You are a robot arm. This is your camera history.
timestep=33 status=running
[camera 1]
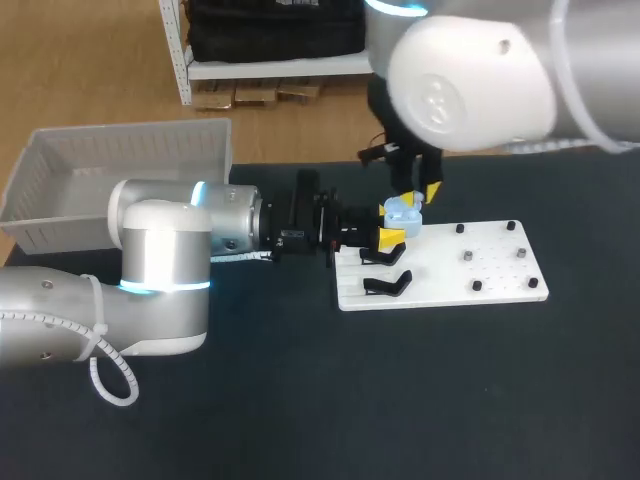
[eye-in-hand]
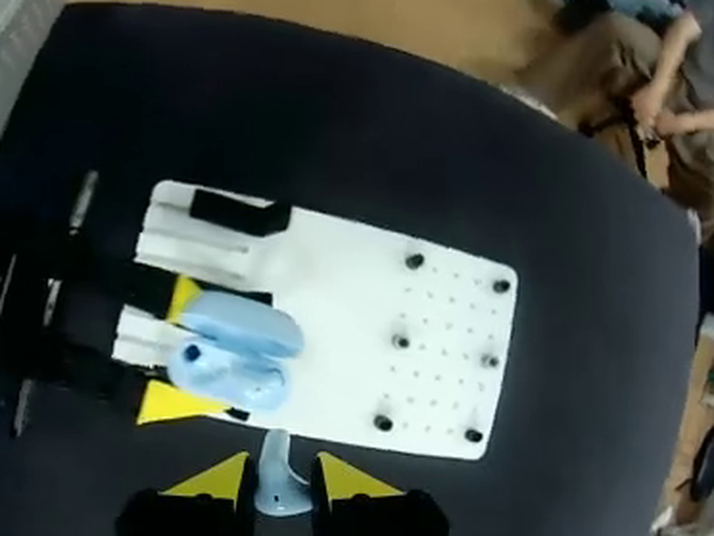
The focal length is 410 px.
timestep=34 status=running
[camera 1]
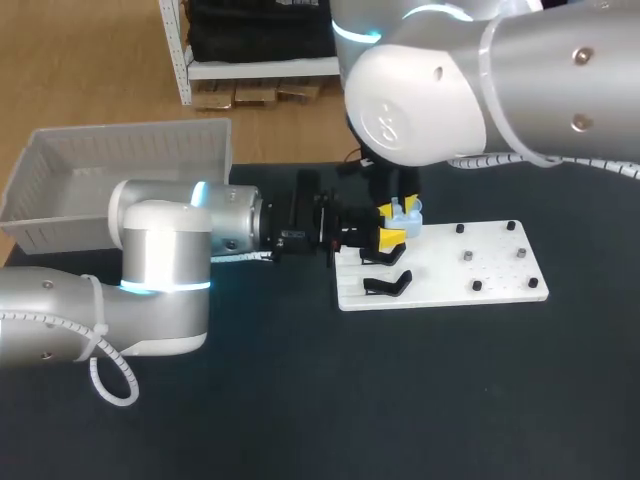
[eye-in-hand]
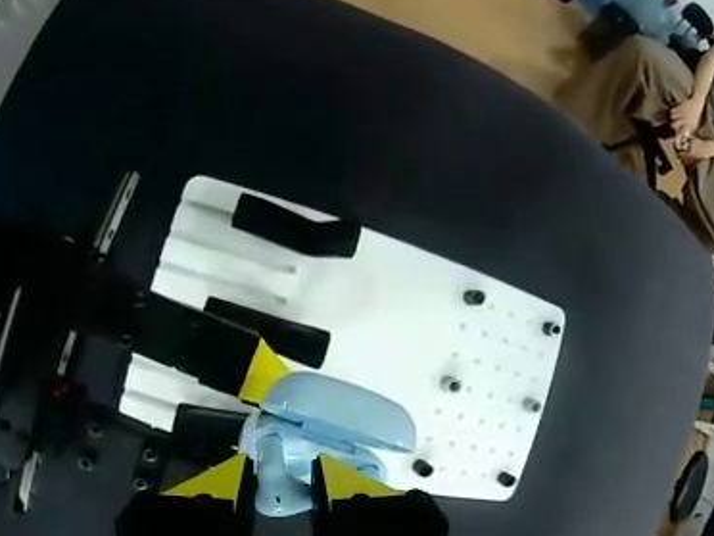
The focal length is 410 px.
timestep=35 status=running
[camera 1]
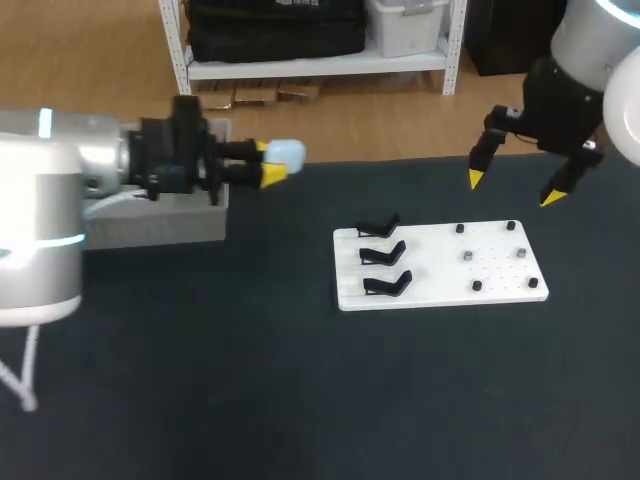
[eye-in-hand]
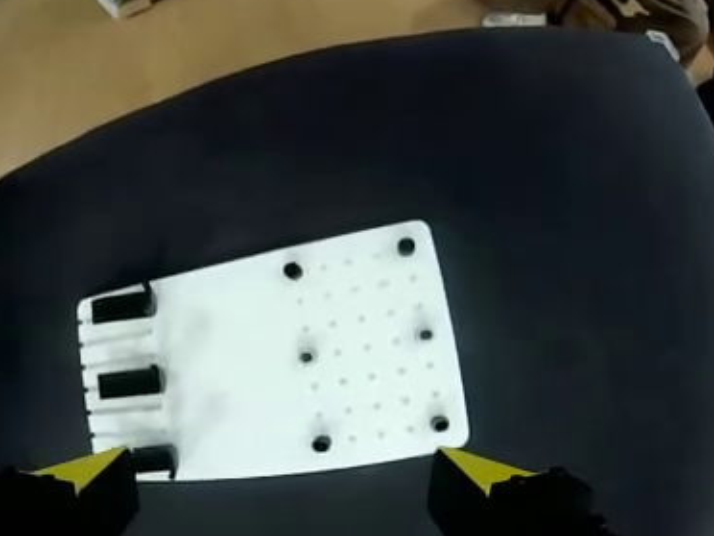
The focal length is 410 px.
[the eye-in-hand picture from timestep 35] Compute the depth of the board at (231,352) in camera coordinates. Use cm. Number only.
27.7
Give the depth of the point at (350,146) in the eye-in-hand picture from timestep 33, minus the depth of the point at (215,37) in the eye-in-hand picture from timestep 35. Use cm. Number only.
-99.9
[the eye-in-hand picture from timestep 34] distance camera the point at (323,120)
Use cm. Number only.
26.4
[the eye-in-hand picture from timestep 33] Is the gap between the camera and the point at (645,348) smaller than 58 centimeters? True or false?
true
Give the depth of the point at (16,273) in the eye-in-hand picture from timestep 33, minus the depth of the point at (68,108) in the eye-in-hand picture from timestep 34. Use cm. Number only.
-8.4
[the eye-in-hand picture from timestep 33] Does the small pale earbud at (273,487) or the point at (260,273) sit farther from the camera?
point at (260,273)
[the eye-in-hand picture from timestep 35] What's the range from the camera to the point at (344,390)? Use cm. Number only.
26.6
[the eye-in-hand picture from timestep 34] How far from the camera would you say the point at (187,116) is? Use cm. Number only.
23.7
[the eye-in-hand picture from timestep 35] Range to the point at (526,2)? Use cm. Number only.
102.1
